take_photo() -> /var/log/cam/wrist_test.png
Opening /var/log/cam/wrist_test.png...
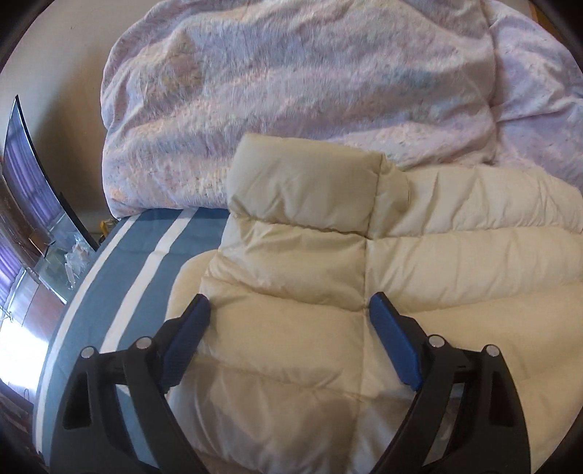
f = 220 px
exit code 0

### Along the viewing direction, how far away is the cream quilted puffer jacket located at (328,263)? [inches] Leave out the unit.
4.7

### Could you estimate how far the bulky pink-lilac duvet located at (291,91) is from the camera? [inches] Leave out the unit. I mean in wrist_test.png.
7.3

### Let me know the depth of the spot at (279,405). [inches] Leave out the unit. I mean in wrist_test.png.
3.1

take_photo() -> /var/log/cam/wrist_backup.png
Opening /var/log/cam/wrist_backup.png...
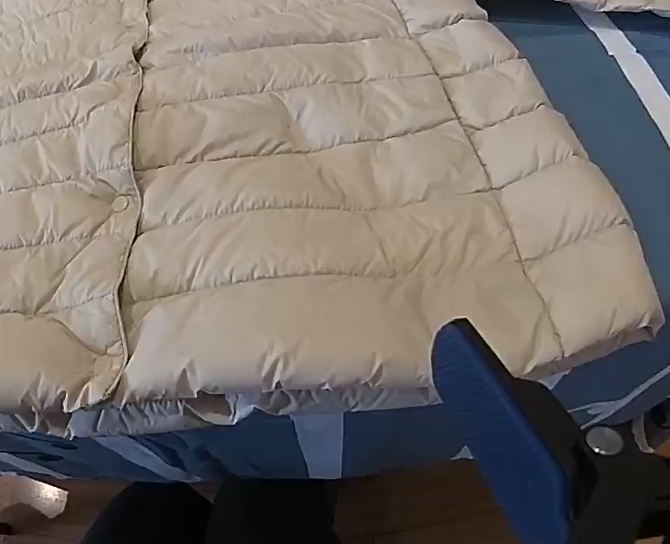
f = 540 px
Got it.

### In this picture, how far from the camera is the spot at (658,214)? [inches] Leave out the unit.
10.9

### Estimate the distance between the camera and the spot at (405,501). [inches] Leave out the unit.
33.7

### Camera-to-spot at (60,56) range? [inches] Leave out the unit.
13.9

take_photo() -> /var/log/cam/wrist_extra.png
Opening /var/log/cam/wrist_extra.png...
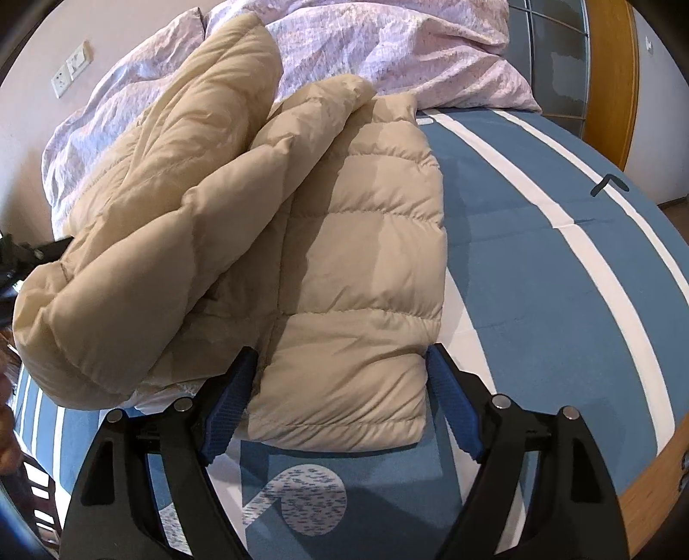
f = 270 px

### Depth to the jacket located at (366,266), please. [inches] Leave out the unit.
4.2

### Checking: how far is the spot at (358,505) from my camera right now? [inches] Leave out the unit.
3.2

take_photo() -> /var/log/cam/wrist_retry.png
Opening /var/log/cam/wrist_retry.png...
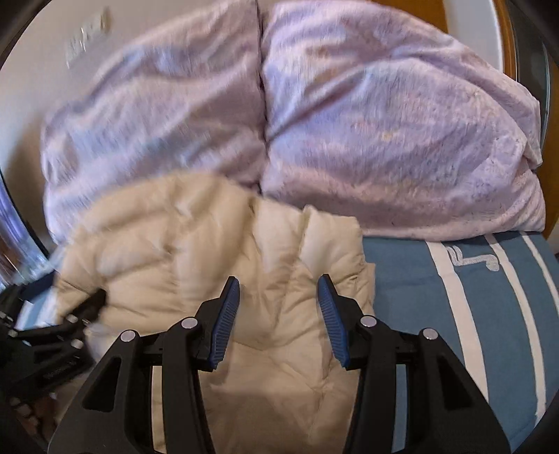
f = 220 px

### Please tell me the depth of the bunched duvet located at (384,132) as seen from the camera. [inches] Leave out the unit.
7.7

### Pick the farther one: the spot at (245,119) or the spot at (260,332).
spot at (245,119)

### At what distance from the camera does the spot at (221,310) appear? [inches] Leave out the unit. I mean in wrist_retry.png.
3.3

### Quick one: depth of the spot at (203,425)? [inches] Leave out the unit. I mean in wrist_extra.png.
2.4

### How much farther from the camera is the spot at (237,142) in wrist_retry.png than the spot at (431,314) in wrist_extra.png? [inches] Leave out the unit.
6.1

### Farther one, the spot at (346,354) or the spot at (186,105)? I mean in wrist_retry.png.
spot at (186,105)

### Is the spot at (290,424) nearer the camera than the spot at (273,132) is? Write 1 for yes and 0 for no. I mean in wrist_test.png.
1

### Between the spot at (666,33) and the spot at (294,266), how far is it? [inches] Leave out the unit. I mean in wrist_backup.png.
14.5

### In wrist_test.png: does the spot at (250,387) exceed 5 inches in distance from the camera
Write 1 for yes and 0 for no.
0

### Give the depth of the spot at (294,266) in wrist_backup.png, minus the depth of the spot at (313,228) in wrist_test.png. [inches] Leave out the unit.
4.5

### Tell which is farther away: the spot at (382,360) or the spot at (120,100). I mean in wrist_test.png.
spot at (120,100)

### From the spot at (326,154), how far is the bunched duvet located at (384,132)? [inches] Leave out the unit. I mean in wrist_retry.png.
2.9

